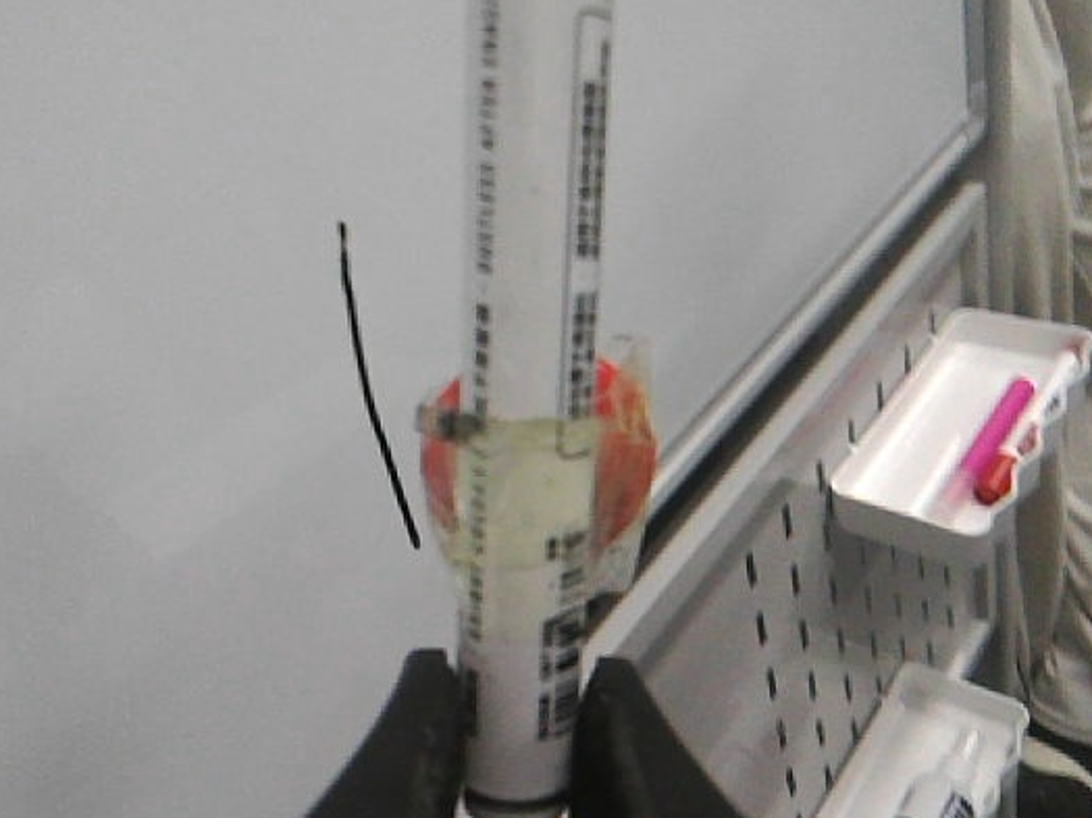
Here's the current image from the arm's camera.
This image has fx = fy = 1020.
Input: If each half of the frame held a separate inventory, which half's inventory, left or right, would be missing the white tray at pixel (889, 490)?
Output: left
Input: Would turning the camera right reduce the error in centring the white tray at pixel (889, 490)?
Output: yes
